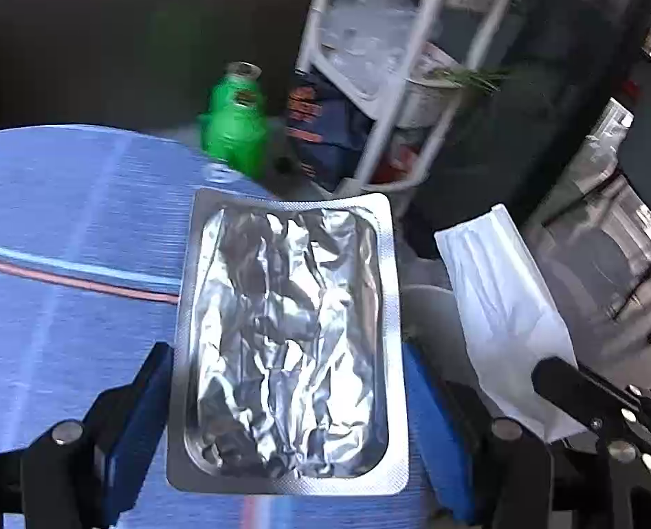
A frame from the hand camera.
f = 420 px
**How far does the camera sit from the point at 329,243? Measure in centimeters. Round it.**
13 cm

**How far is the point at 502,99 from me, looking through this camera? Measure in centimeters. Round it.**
80 cm

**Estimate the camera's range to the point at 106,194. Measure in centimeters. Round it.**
31 cm

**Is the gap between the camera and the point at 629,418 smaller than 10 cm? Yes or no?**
no

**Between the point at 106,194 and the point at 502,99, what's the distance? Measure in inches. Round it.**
31 in

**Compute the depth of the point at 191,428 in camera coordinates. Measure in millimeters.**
110 mm

